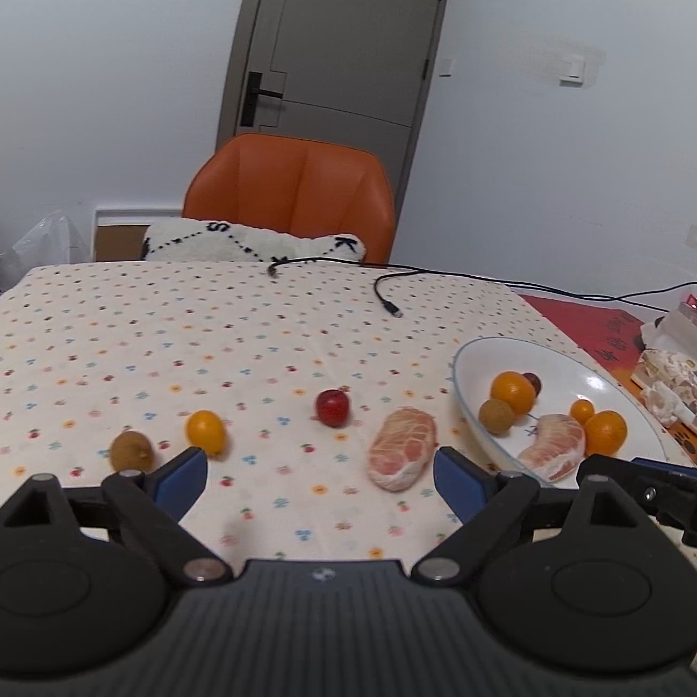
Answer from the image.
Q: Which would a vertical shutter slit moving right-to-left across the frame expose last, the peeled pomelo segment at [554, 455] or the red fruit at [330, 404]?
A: The red fruit
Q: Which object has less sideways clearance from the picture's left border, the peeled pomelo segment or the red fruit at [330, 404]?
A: The red fruit
